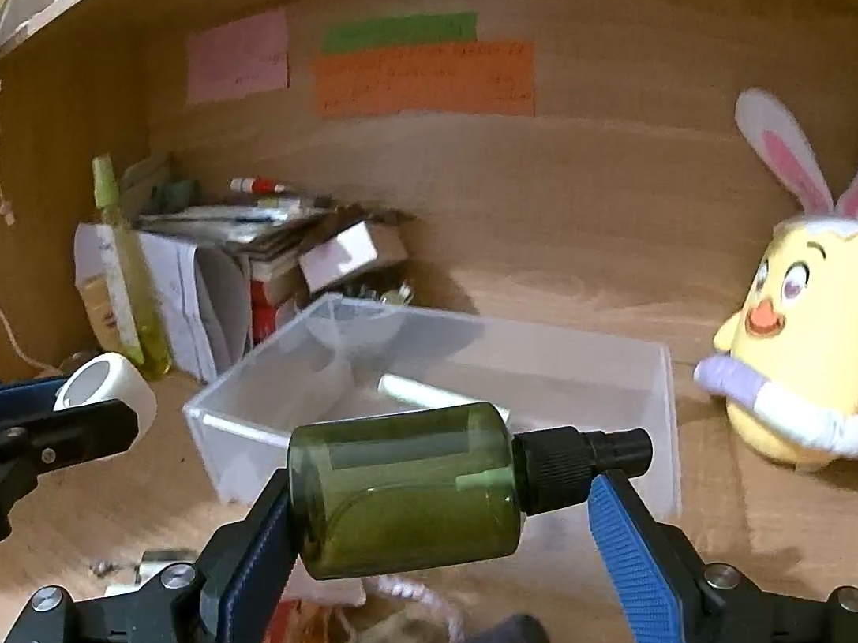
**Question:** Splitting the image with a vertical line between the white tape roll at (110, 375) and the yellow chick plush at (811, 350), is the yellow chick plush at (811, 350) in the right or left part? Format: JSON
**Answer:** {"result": "right"}

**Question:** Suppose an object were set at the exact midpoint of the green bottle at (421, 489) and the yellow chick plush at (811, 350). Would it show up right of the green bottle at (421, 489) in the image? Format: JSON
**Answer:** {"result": "yes"}

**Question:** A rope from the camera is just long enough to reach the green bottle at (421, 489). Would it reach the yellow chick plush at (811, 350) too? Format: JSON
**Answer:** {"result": "no"}

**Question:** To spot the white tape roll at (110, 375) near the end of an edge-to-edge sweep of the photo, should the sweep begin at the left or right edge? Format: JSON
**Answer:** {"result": "right"}

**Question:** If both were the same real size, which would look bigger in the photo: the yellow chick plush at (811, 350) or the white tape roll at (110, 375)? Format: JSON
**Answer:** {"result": "the white tape roll"}

